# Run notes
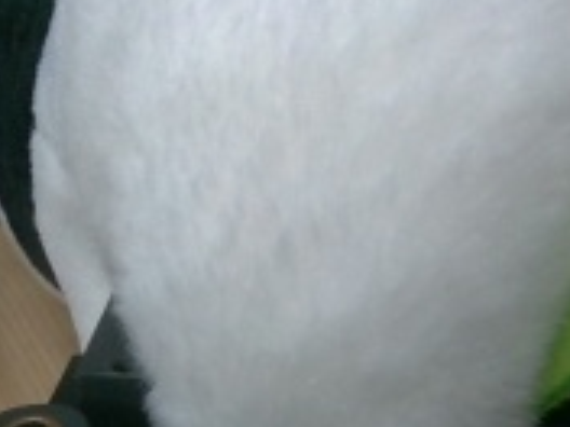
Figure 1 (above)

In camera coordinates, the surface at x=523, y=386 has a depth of 6.5 cm.
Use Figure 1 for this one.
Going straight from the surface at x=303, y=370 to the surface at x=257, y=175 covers 1.9 cm.
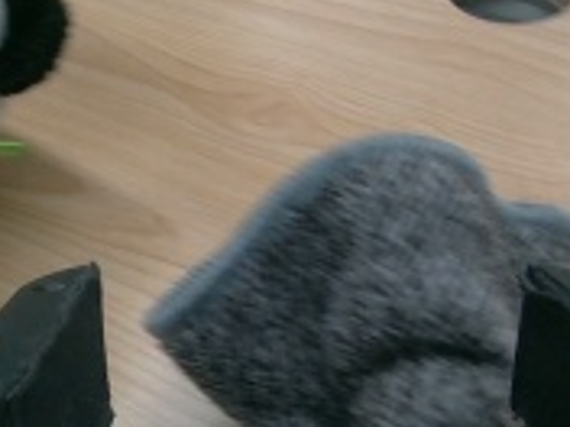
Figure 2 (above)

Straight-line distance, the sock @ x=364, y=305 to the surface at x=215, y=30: 17.2 cm.
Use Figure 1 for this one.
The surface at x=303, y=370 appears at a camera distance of 6.5 cm.
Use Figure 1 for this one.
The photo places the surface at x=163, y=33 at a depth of 8.0 cm.
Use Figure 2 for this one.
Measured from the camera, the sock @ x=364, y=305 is 14.1 cm away.
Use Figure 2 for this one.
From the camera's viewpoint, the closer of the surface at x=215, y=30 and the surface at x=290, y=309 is the surface at x=290, y=309.
